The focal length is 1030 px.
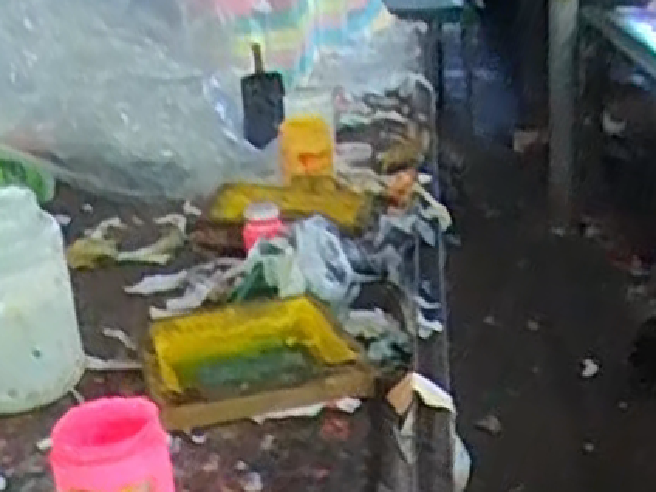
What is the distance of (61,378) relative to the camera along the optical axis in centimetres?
123.1

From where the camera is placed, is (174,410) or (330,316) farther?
(330,316)

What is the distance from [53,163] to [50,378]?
103.0 centimetres

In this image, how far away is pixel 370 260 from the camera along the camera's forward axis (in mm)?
1566

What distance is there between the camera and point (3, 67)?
210.3 centimetres

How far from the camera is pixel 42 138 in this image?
82.32 inches

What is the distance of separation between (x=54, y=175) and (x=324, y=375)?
47.31 inches

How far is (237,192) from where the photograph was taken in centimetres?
179.1

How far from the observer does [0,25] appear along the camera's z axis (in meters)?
2.192

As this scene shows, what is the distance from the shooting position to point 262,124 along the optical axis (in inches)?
87.34

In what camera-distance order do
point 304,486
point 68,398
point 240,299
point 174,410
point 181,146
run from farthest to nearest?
1. point 181,146
2. point 240,299
3. point 68,398
4. point 174,410
5. point 304,486

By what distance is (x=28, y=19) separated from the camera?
2228 mm

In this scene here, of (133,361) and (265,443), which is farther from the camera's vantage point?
(133,361)

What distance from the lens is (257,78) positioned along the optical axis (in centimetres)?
232.1

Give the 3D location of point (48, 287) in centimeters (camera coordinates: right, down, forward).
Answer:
(-33.3, 4.9, 121.2)

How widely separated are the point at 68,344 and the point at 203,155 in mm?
860

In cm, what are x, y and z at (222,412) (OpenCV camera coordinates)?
(-12.1, 18.9, 116.2)

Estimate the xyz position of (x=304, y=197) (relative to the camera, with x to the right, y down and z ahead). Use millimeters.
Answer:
(-44, -88, 1850)

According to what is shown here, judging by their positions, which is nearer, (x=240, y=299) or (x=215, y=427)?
(x=215, y=427)

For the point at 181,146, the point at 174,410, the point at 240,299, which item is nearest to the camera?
the point at 174,410

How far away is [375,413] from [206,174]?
102.0 cm

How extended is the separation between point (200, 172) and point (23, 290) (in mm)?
917

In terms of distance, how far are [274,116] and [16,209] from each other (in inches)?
43.00
